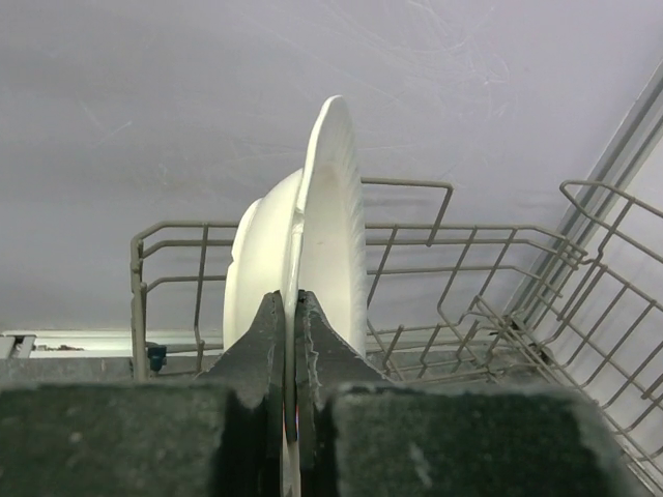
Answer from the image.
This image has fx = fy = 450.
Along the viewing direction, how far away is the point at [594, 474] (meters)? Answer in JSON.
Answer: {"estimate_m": 0.032}
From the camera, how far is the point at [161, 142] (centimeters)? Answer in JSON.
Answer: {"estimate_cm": 40.4}
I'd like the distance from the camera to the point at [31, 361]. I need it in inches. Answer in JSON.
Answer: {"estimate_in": 15.6}
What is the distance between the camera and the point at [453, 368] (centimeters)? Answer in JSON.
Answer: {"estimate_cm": 54.6}
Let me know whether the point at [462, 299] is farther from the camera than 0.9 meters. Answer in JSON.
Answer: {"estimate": false}
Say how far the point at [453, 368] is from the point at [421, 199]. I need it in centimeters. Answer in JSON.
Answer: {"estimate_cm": 20.5}
